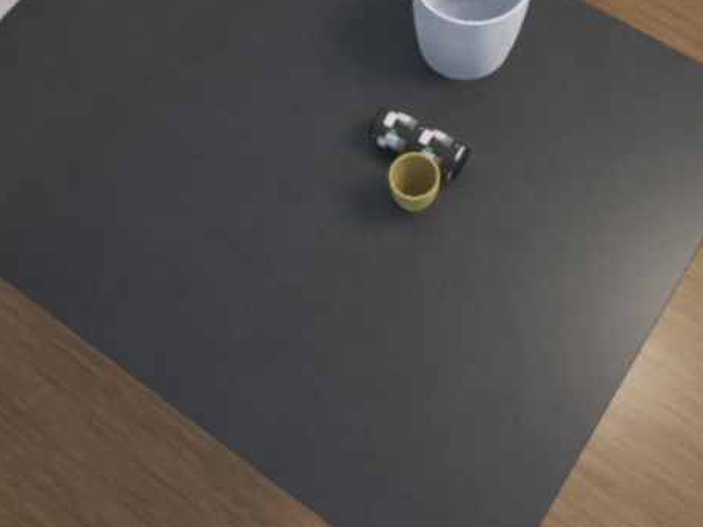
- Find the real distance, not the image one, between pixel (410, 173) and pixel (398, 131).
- 58 millimeters
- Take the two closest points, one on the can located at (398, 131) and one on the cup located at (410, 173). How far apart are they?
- 9 millimeters
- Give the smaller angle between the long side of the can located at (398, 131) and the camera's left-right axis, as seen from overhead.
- 31 deg
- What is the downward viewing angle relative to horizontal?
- 73 deg
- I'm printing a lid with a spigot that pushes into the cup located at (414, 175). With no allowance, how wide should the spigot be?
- 58 millimeters
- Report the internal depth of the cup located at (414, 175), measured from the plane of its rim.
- 70 millimeters
